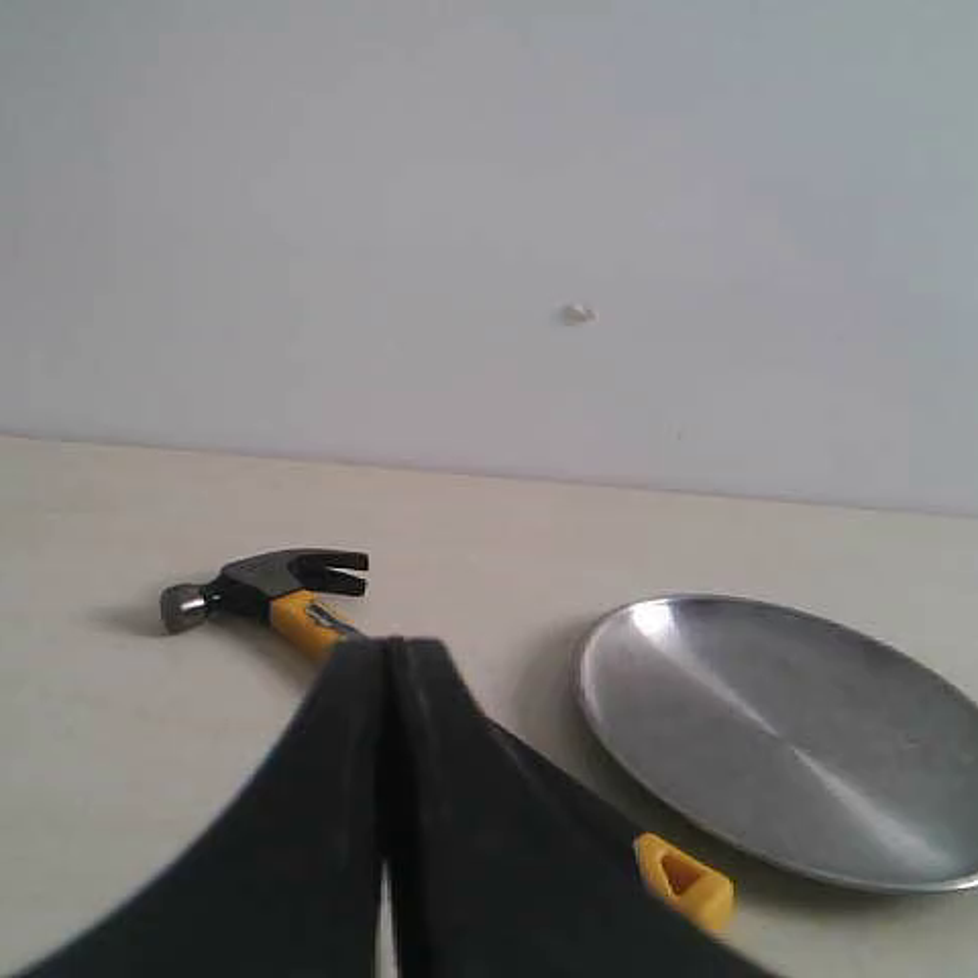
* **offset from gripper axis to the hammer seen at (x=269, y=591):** 0.060 m to the left, 0.178 m down
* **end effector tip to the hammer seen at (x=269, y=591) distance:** 0.397 m
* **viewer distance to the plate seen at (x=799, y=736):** 0.474 m
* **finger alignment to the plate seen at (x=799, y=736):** 0.193 m to the right, 0.223 m down
